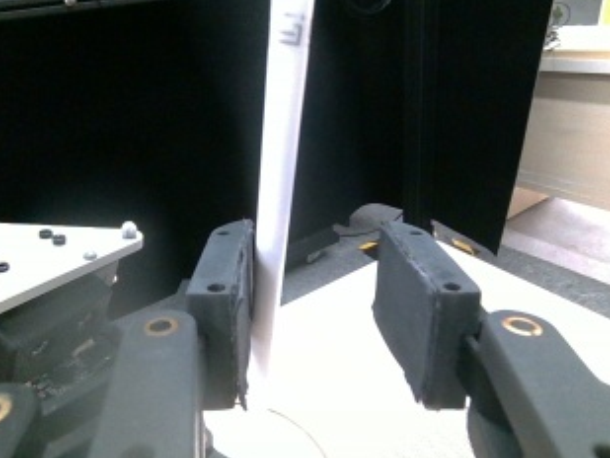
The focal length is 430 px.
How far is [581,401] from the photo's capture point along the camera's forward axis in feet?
0.178

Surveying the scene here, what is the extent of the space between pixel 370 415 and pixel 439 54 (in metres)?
1.293

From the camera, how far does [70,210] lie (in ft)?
3.610

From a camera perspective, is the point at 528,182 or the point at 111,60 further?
the point at 528,182

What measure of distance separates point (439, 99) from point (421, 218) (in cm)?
45.9

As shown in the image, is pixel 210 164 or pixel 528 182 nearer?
pixel 210 164

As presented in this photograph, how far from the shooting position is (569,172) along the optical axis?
5.016 feet

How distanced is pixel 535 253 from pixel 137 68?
1.564 m

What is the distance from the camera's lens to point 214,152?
1291mm

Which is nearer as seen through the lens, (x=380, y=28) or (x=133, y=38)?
(x=133, y=38)

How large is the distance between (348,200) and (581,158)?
0.802 metres

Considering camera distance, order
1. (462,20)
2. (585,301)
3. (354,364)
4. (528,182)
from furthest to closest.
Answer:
(528,182) > (585,301) > (462,20) > (354,364)

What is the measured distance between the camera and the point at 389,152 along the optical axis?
5.770 feet

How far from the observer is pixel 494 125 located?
132.1 cm

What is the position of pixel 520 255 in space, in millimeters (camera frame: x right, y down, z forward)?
(837, 104, 1723)

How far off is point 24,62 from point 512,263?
5.521 feet

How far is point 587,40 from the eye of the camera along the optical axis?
151.7 cm

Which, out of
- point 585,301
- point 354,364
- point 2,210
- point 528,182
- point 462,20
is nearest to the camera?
point 354,364

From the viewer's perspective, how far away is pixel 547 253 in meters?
1.713

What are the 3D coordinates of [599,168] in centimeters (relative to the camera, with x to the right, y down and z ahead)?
(95.4, -19.6, 144.5)

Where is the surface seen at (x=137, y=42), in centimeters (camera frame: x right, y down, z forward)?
(-42.1, -46.7, 104.4)

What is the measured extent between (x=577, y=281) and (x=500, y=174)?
0.518 meters

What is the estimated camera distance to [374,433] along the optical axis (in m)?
0.369
